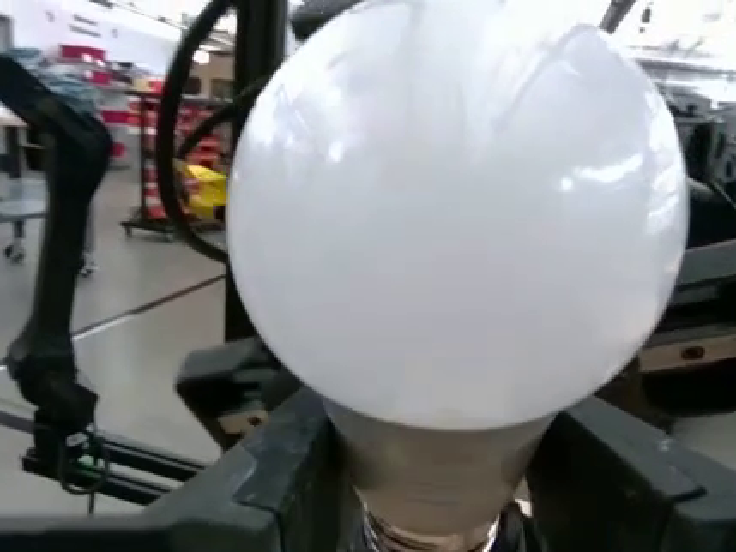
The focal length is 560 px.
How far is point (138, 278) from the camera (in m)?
3.647
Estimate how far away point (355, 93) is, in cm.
6.0
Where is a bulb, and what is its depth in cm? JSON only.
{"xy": [458, 186], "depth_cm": 5.8}
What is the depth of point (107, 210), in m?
4.622
